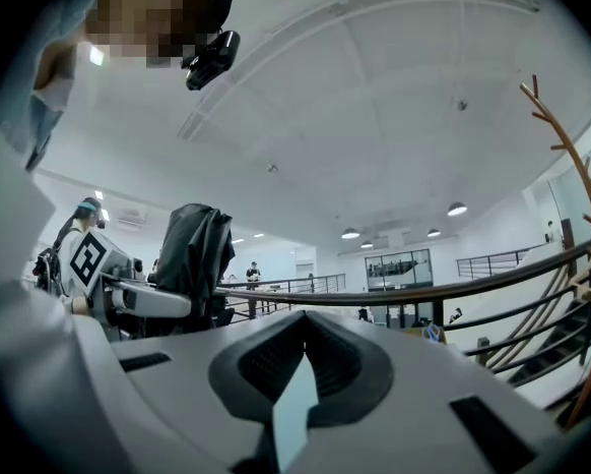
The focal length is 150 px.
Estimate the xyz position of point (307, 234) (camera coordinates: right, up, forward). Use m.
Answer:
(0.380, 0.082, 4.968)

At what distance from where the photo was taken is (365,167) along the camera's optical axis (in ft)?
11.052

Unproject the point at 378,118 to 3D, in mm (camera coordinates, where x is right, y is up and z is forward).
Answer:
(1451, 2142, 2100)

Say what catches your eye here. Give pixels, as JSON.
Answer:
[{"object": "umbrella", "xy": [195, 253]}]

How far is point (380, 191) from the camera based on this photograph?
420.3 cm

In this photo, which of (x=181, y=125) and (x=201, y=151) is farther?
(x=201, y=151)

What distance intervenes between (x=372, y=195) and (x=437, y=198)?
252.6 centimetres

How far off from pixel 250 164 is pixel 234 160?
1.316 ft

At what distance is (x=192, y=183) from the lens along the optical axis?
8.419 ft

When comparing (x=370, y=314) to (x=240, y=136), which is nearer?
(x=240, y=136)

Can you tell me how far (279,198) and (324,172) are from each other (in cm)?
135.2

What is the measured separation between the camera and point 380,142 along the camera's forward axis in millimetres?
2634

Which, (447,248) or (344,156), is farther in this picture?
(447,248)

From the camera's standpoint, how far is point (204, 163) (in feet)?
8.709

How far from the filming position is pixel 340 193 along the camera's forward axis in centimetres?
445.6

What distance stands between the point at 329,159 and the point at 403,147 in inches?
67.96

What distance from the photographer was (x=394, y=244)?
215.21 inches

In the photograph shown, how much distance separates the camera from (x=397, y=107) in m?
1.789
